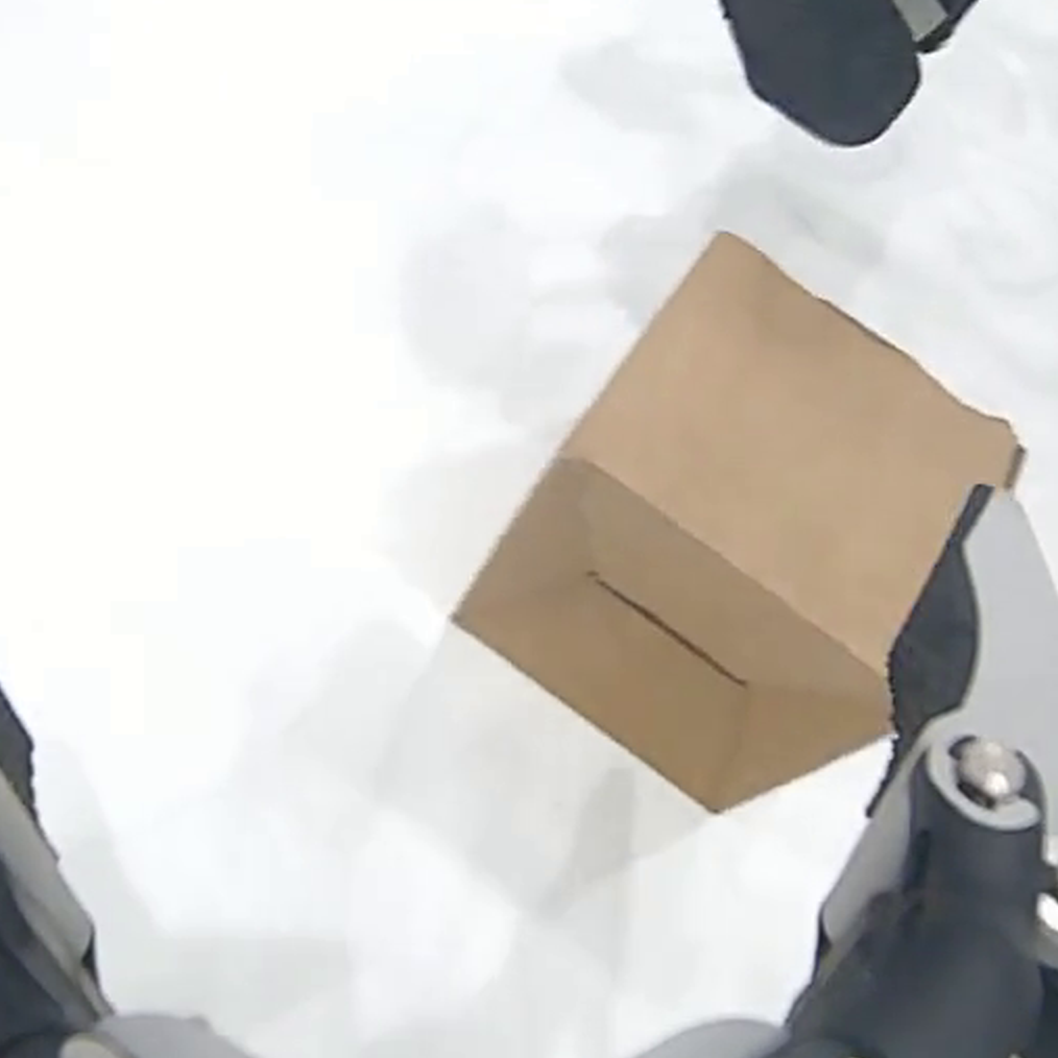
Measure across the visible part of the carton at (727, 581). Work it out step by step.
Actual size: about 11.0 cm
Edges: (616, 743), (891, 345)
Size in the image = sqrt((891 - 616)^2 + (743 - 345)^2) = 484 px
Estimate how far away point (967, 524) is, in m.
0.109
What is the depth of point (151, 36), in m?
0.322
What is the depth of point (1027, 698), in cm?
9.2
